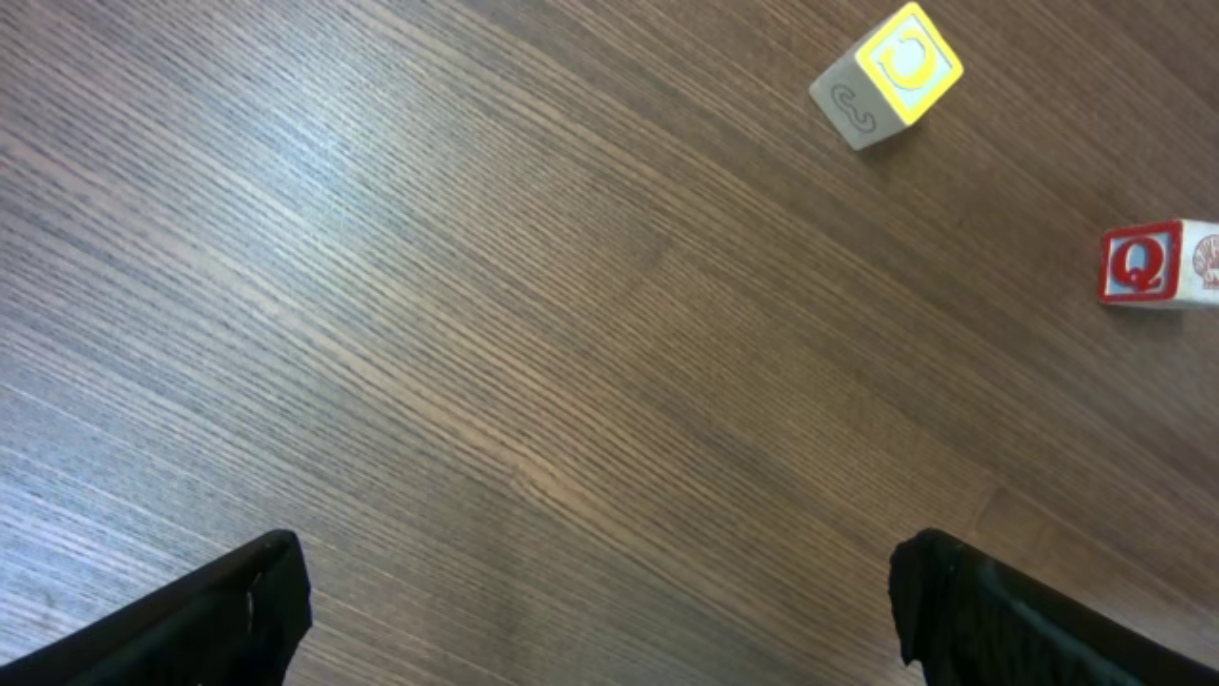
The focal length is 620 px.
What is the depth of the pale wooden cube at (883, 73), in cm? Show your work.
Real span ≈ 3.1 cm
Endpoints: (857, 42), (919, 117)
Span in the image = √((919 - 857)² + (117 - 42)²) = 97 px
Distance = focal length × real span / span in the image = 620 × 3.1 / 97 = 19.8 cm
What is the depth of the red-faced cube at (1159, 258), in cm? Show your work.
Real span ≈ 3.1 cm
Endpoints: (1159, 223), (1159, 305)
Span in the image = 305 - 223 = 82 px
Distance = focal length × real span / span in the image = 620 × 3.1 / 82 = 23.4 cm
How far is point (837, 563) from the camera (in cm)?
23.2
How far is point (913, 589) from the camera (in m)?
0.095
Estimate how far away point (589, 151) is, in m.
0.212
